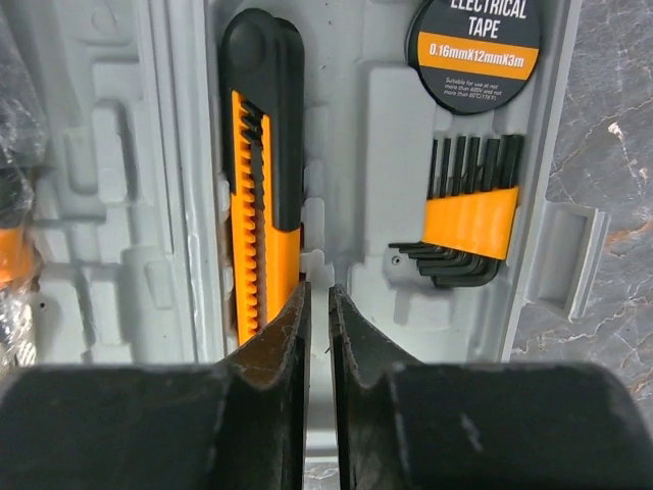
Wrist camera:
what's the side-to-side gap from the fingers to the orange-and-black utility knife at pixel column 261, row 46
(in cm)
Left: 1.7 cm
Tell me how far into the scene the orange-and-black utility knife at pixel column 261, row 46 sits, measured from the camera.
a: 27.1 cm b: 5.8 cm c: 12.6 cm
c
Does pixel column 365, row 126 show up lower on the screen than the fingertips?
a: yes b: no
b
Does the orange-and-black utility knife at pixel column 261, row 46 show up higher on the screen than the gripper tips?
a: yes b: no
a
